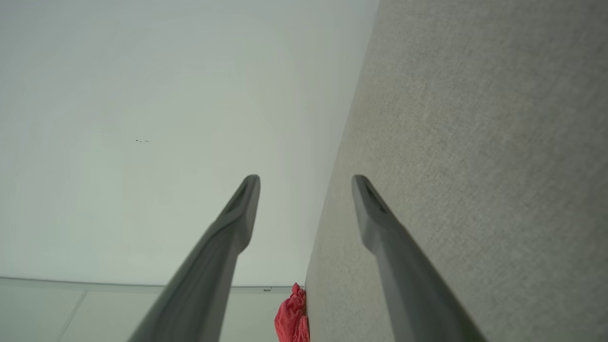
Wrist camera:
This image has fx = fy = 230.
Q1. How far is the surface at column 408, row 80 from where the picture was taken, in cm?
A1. ~21.5 cm

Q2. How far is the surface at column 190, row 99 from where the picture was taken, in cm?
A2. ~59.2 cm

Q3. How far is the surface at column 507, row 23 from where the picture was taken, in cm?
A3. ~12.4 cm

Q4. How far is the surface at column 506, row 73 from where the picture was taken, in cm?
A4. ~12.4 cm

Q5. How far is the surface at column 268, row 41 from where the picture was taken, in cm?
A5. ~52.5 cm

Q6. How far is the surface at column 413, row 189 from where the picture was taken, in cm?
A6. ~19.3 cm

